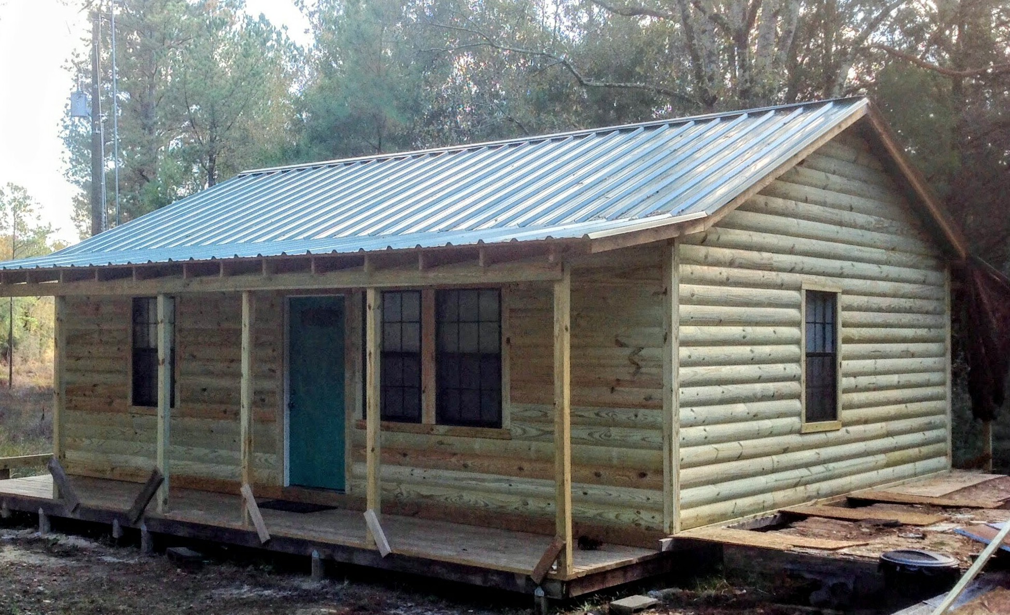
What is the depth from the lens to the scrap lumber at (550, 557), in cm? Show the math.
Edge pixels: (561, 538), (533, 582)
Real size across the line of sight ≈ 37.7 cm
Apparent size = √((561 - 533)² + (582 - 538)²) = 52 px
Focal length ≈ 1060 px
Depth = focal length × real size / apparent size = 1060 × 37.7 / 52 = 768.5 cm
